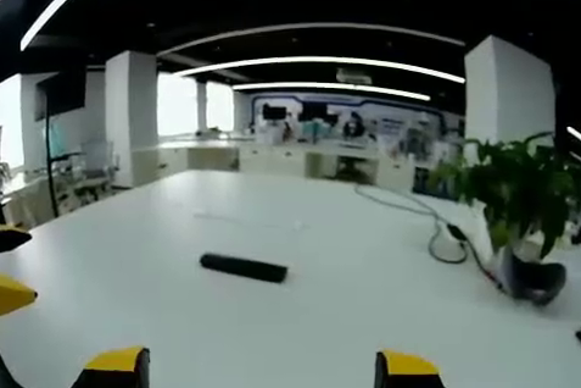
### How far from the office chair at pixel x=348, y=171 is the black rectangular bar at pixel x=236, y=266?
3.564 meters

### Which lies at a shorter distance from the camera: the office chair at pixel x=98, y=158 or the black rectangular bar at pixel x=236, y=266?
the black rectangular bar

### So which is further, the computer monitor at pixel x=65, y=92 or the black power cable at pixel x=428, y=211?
the computer monitor

